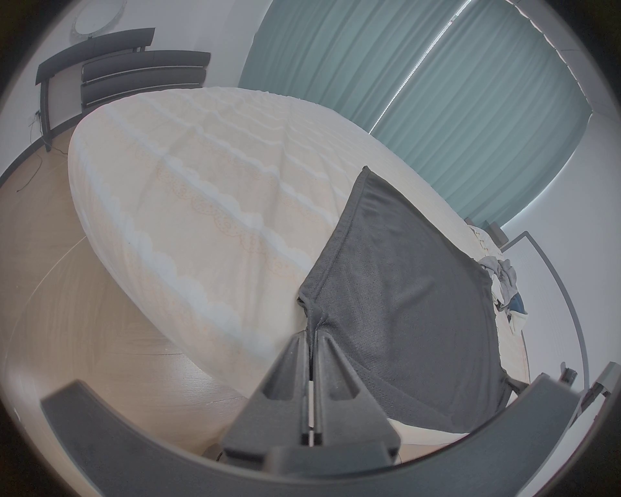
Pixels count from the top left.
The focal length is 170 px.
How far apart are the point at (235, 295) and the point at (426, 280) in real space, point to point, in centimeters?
24.6cm
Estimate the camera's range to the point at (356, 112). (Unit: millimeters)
It's roughly 1253mm from the lens.
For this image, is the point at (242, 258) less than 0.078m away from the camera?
no
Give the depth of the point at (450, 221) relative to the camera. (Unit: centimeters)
About 66.2cm from the camera.
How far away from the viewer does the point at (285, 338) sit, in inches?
That's 4.1in.
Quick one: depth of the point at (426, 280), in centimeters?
Roughly 21.4cm from the viewpoint.
